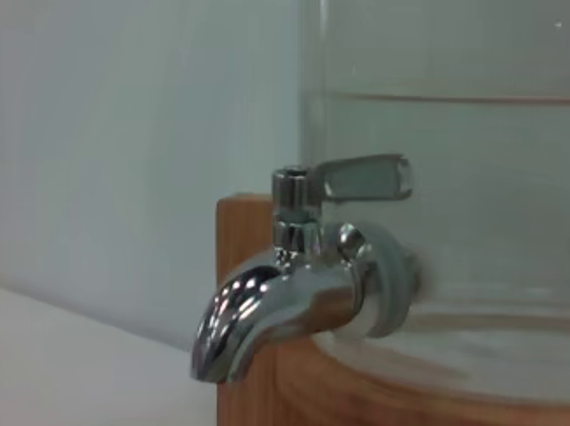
[INFO] distance from camera to the point at (354, 137): 29 centimetres
[INFO] the point at (177, 297) distance to camera: 70 centimetres
[INFO] the point at (228, 75) camera depth: 63 centimetres
[INFO] distance from camera to the point at (509, 367): 29 centimetres
[INFO] closer to viewer the point at (23, 156) vs the point at (474, 53): the point at (474, 53)
[INFO] the point at (474, 53)–the point at (228, 75) distance: 36 centimetres
